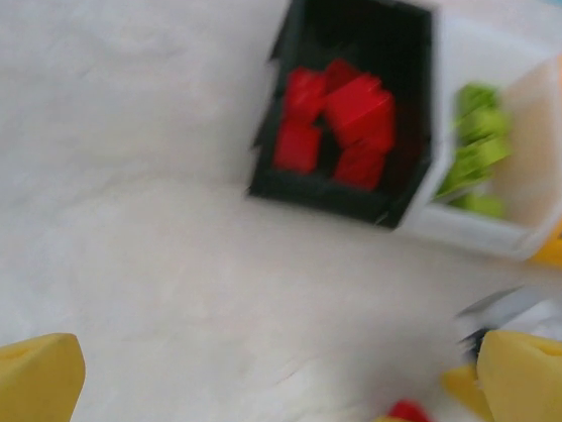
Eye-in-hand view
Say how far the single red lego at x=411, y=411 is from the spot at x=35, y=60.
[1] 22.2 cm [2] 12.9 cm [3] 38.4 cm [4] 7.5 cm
3
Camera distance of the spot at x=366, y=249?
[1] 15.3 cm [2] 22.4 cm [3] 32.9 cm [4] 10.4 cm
3
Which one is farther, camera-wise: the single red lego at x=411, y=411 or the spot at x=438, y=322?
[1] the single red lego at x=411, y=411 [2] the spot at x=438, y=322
2
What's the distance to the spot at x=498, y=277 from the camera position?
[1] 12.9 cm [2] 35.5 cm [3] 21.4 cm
2
